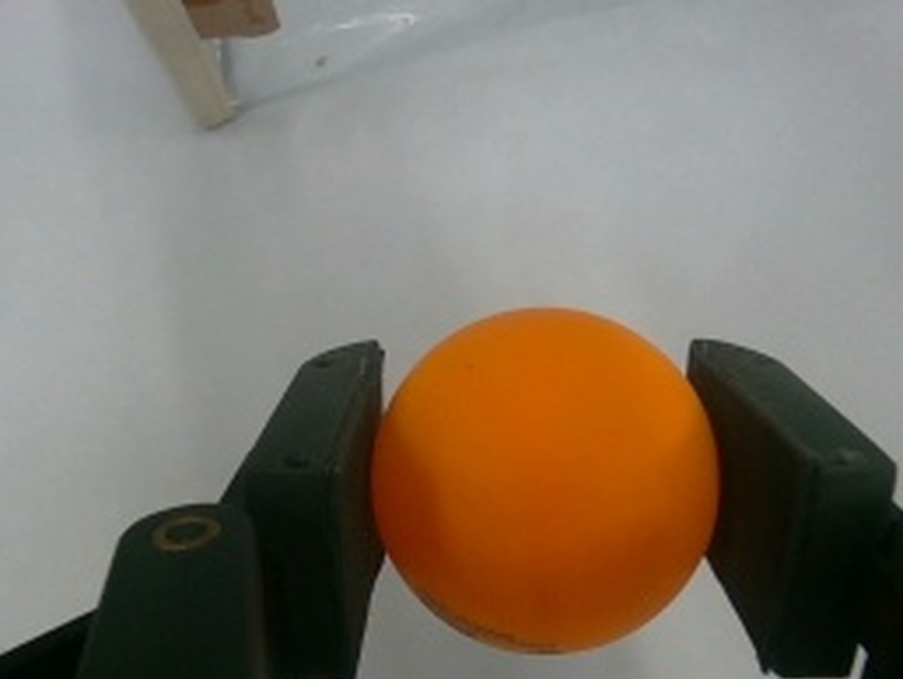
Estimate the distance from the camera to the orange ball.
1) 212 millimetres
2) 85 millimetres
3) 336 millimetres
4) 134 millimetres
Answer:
2
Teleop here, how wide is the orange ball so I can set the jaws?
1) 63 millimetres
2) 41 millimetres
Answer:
2
